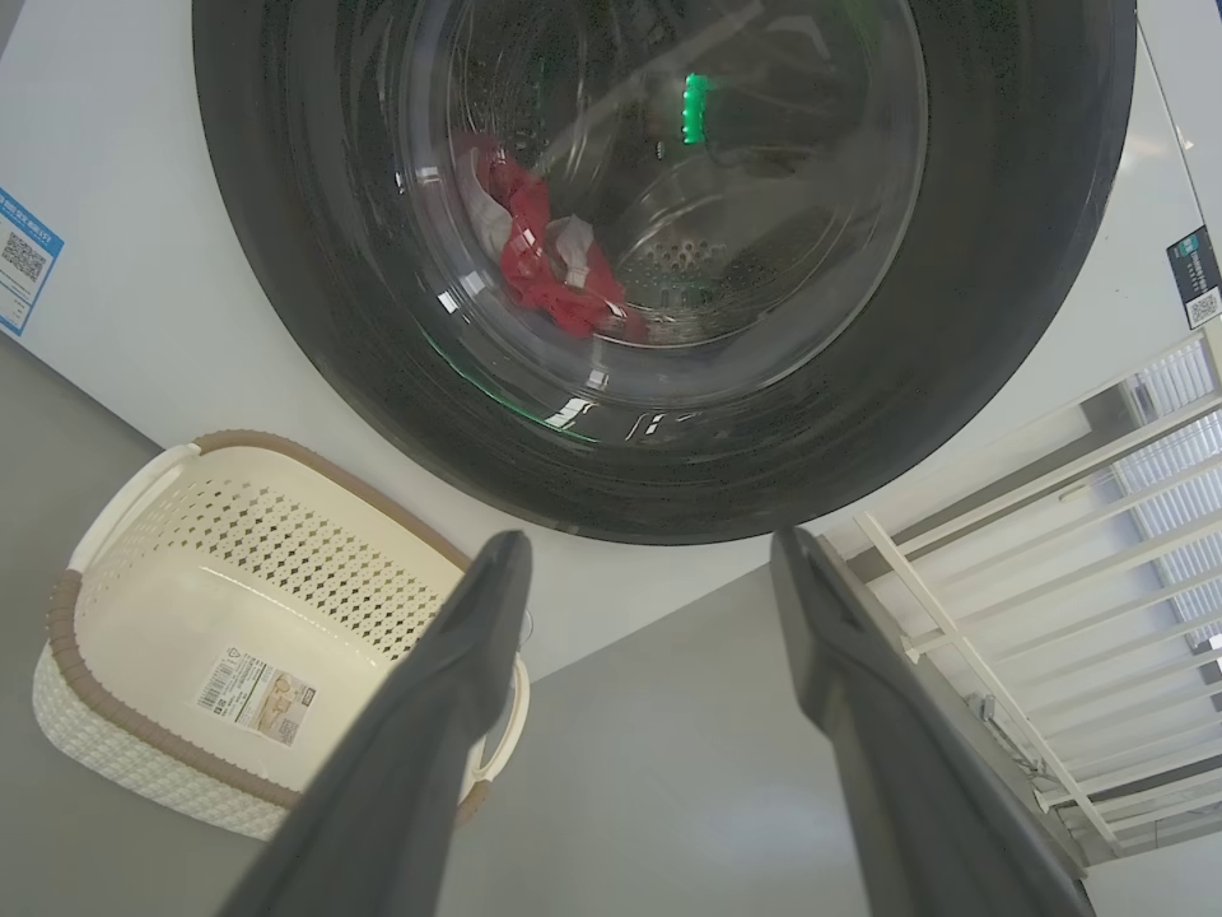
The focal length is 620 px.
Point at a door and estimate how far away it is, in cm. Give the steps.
Pixel: (318, 320)
Opposite edges: (253, 273), (1078, 273)
Apparent size = 1078 - 253 = 825 px
Actual size ≈ 48.2 cm
Distance from the camera = focal length × actual size / apparent size = 620 × 48.2 / 825 = 36.2 cm
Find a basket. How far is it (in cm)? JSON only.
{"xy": [255, 535], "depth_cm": 51.6}
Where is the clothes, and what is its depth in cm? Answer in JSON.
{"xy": [541, 260], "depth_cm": 47.8}
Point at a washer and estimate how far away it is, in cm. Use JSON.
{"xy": [154, 320], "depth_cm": 43.7}
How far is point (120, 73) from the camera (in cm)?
34.3
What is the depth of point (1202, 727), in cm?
197.0
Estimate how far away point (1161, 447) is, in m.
1.515
